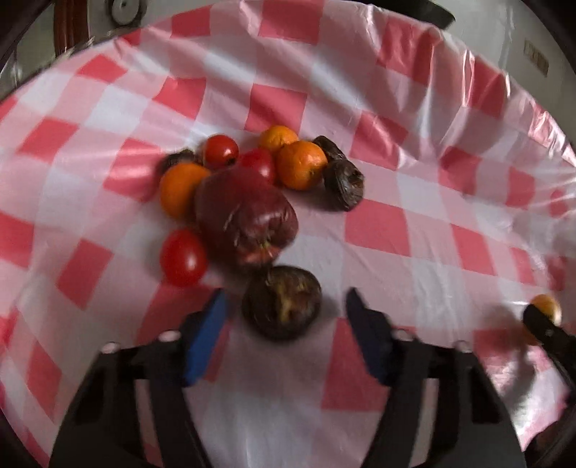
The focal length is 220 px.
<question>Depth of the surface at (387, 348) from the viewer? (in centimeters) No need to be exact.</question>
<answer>7 cm</answer>
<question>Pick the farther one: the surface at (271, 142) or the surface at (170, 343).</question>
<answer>the surface at (271, 142)</answer>
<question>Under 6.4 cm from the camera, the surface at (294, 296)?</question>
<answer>no</answer>
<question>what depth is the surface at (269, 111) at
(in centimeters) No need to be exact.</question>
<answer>20 cm</answer>
